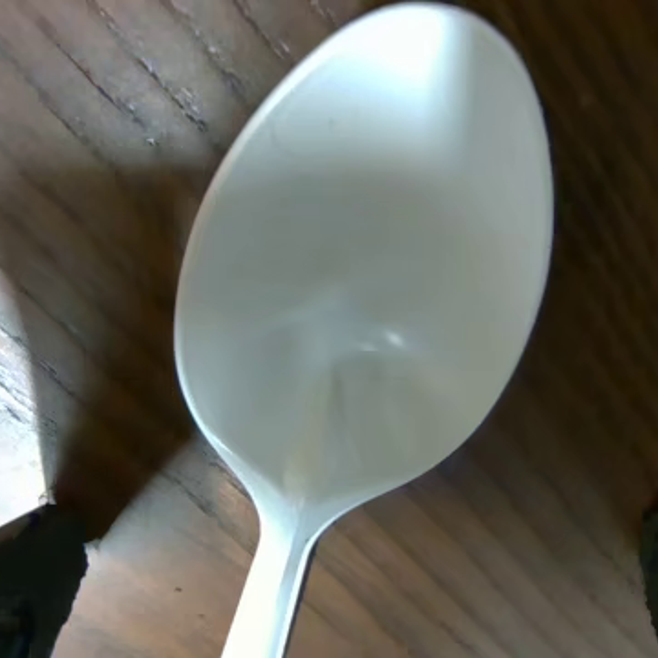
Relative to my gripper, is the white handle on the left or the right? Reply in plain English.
For the white handle, it's left.
